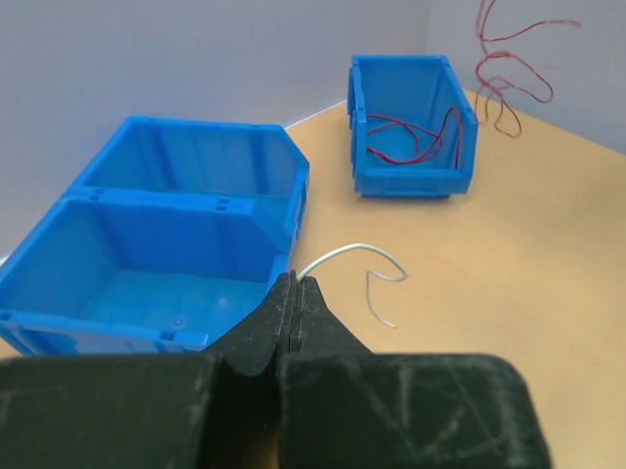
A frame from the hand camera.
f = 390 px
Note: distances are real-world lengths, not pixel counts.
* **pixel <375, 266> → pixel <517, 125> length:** 41.7 centimeters.
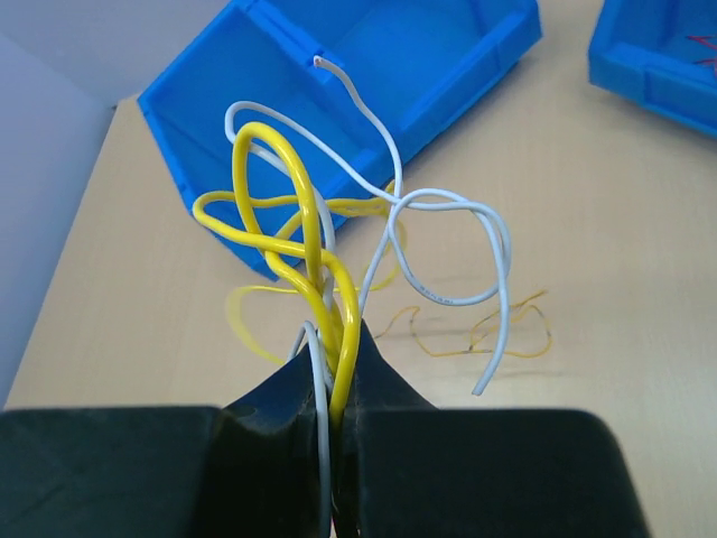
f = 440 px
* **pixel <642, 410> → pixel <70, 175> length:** 81.4 centimeters.
